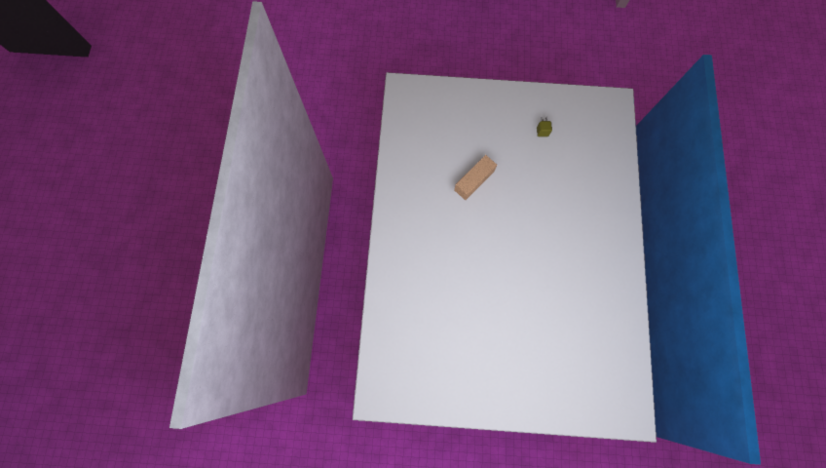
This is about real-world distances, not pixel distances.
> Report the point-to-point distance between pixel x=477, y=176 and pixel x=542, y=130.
8 in
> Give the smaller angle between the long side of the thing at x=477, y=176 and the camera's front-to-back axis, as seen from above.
42 degrees
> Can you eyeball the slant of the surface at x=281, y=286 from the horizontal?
90 degrees
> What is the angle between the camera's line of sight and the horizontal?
74 degrees
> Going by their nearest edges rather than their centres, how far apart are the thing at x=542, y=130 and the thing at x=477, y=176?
6 in
